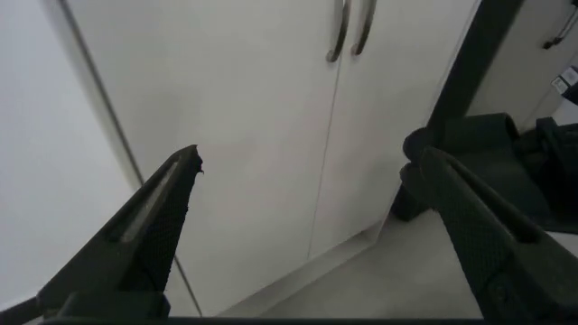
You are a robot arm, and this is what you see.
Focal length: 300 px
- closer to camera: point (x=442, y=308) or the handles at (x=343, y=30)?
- Pretty sure it's the handles at (x=343, y=30).
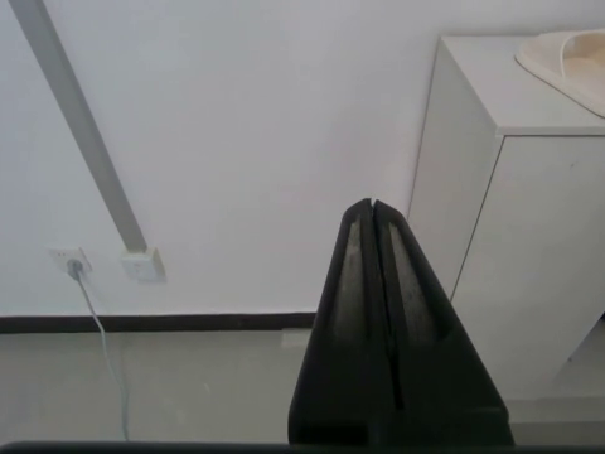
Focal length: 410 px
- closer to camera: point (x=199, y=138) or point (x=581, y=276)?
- Pretty sure it's point (x=581, y=276).
